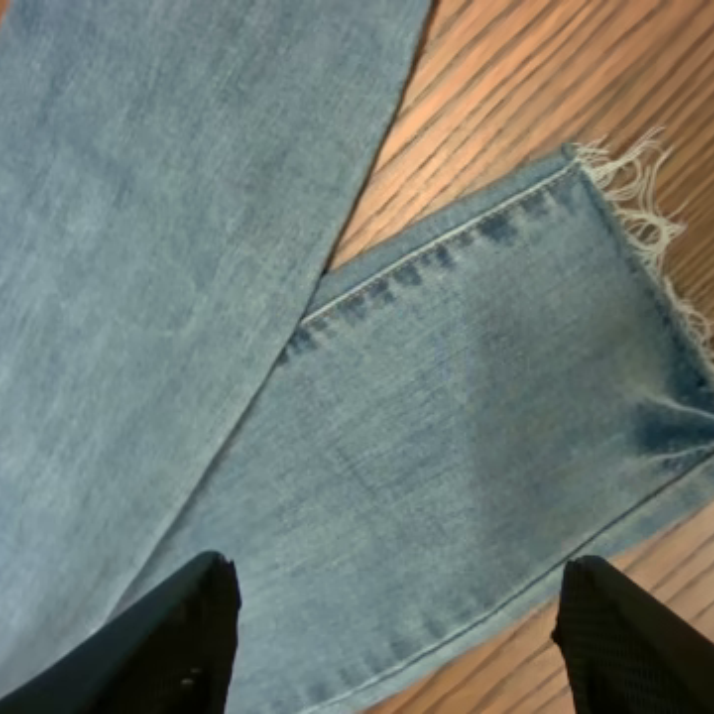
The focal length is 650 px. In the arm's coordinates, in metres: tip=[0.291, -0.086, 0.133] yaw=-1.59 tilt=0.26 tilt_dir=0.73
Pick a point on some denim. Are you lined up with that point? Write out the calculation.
Denim: at (423, 415)
Where the gripper would land: (470, 360)
Error right in the picture ≈ -0.017 m
Error up in the picture ≈ -0.022 m
Picture right, in the arm's axes = (cos(yaw), sin(yaw)) = (cos(-1.59), sin(-1.59)) = (-0.019, -1.000)
Picture up, in the arm's axes = (-sin(yaw), cos(yaw)) = (1.000, -0.019)
Move = error right × picture right + error up × picture up = -0.017 × (-0.019, -1.000) + (-0.022) × (1.000, -0.019) = (-0.022, 0.017) m
New position = tip + move = (0.291, -0.086) + (-0.022, 0.017) = (0.269, -0.069) m
Distance to move = √((-0.022)² + 0.017²) = 0.028 m
Lined up (within 0.02 m)? 0.028 ≥ 0.02, so no
